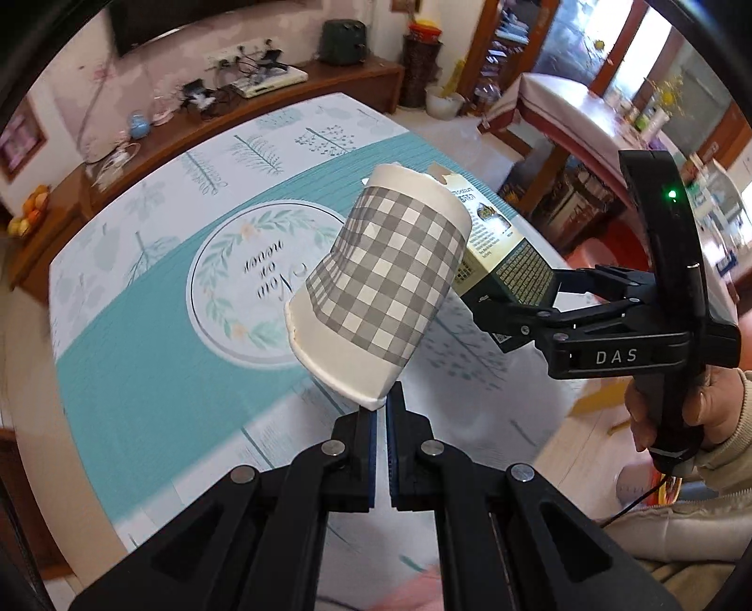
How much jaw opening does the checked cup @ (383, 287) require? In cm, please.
4.8 centimetres, roughly.
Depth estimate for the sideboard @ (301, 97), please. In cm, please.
103.8 centimetres.
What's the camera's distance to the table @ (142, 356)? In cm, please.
It's about 23.2 centimetres away.
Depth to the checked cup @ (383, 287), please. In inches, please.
Depth: 3.9 inches.
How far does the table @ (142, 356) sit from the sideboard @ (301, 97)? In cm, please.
135.0 centimetres or so.
